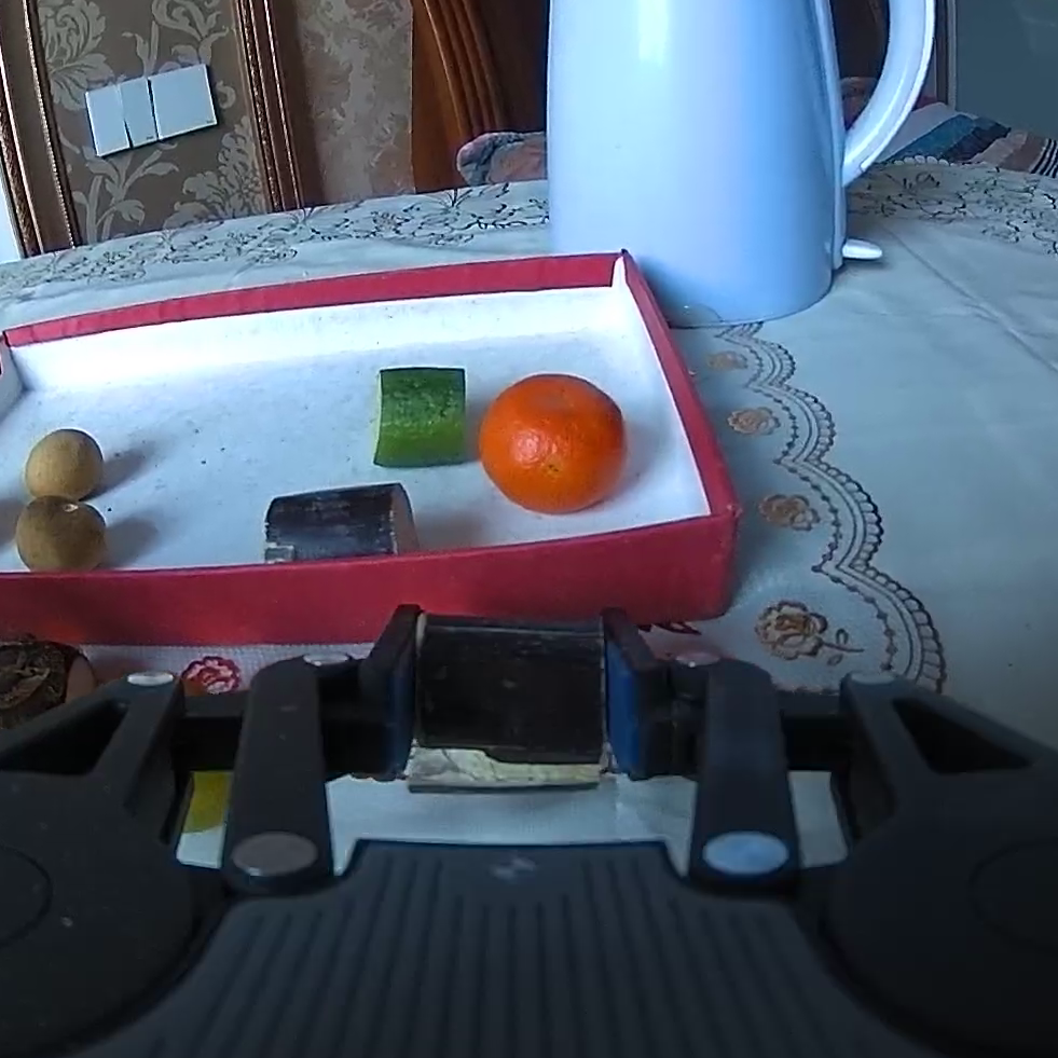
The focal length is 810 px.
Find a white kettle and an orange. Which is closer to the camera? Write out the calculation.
White kettle: at (699, 147), depth ≈ 33.2 cm
Orange: at (549, 434), depth ≈ 22.3 cm
Comparison: 22.3 < 33.2
Closer to the camera: orange
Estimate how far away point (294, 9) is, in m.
1.054
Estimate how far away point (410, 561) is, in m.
0.178
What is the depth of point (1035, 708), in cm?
15.2
